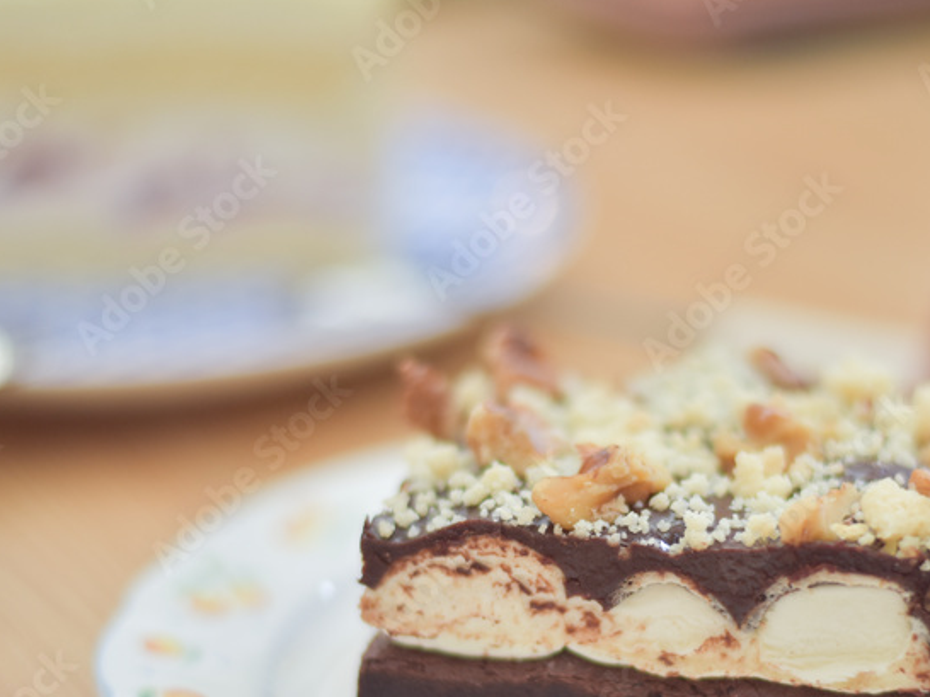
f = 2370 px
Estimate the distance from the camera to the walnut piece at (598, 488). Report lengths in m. 0.349 m.
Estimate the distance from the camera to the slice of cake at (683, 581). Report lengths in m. 0.348 m.
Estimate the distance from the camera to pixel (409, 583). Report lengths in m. 0.355 m.
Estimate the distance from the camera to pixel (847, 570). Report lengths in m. 0.344 m.
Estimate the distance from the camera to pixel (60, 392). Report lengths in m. 0.457 m.
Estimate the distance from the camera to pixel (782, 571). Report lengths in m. 0.345 m.
